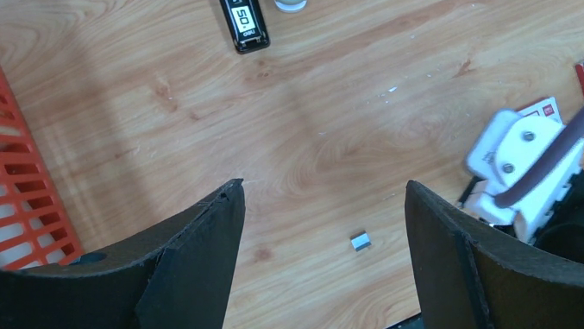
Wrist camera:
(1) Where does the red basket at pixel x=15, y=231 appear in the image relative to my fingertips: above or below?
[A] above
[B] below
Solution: B
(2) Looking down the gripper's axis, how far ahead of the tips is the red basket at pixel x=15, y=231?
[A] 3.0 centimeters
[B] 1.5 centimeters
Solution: A
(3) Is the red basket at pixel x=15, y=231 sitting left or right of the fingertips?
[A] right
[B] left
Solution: B
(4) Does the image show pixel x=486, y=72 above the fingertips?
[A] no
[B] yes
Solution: B
